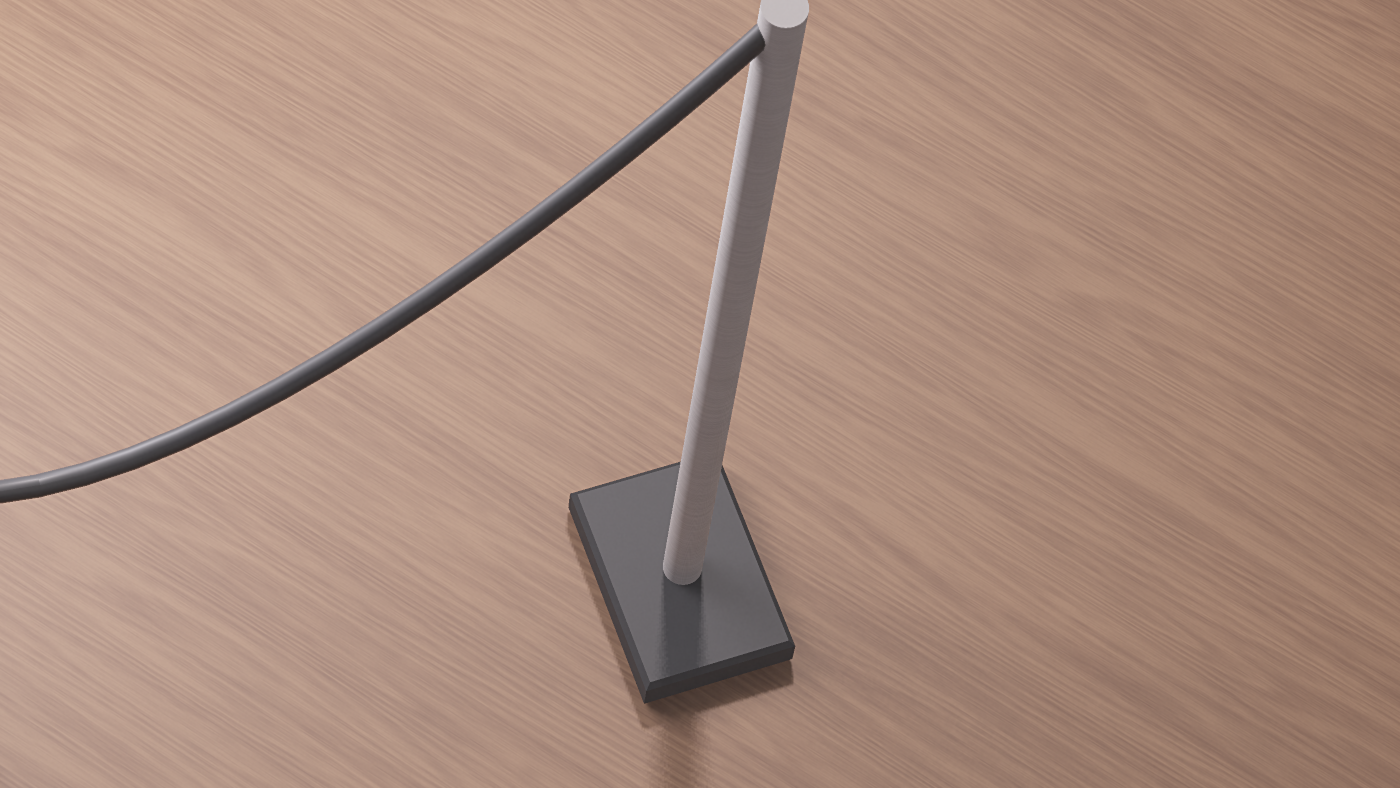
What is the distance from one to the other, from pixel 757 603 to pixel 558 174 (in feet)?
0.634

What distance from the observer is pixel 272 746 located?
1647 mm

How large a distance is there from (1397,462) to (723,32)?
11.79 inches

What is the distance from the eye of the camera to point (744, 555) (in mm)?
1679

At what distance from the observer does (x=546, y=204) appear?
1.400 meters

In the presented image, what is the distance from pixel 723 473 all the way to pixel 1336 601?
0.737 ft

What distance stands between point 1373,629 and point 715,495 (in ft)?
0.837

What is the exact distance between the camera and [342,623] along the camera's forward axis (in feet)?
5.482

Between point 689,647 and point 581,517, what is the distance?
0.205ft

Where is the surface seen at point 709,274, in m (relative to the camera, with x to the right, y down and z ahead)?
(0.003, -0.044, 1.747)

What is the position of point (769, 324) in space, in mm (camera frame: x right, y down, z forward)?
(25, -25, 1739)

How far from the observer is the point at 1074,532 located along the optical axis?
1.711 metres

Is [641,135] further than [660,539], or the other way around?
[660,539]

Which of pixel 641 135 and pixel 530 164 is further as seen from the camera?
pixel 530 164

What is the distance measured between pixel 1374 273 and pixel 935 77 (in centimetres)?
18.0

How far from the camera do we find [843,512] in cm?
170.7

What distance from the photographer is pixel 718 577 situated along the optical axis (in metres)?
1.674

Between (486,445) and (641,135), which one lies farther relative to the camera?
(486,445)

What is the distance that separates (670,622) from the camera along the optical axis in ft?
5.462

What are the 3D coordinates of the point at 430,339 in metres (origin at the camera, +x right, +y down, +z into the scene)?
(-0.098, -0.020, 1.725)

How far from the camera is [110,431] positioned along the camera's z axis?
1.698 metres
